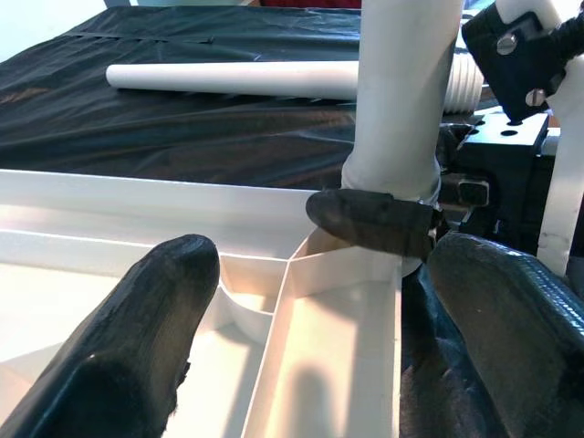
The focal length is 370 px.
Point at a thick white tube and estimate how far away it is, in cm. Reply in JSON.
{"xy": [408, 36], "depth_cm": 13.7}
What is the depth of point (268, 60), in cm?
45.6
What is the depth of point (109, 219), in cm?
26.4
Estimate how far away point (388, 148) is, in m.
0.165
